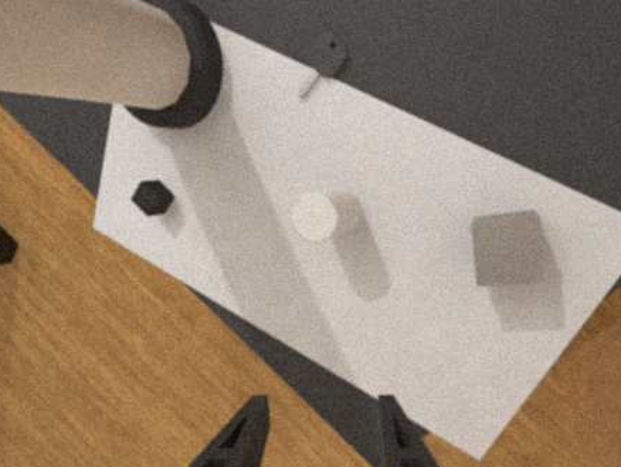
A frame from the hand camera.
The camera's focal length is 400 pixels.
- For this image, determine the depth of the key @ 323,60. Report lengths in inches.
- Seen from the camera, the key @ 323,60 lies at a depth of 10.8 inches.
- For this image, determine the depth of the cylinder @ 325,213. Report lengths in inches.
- Seen from the camera, the cylinder @ 325,213 lies at a depth of 9.6 inches.
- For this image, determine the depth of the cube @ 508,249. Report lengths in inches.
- Seen from the camera, the cube @ 508,249 lies at a depth of 8.4 inches.
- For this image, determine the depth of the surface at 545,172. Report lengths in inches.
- Seen from the camera, the surface at 545,172 lies at a depth of 9.1 inches.
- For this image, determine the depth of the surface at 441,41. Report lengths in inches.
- Seen from the camera, the surface at 441,41 lies at a depth of 9.6 inches.
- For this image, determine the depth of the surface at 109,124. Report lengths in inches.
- Seen from the camera, the surface at 109,124 lies at a depth of 14.4 inches.
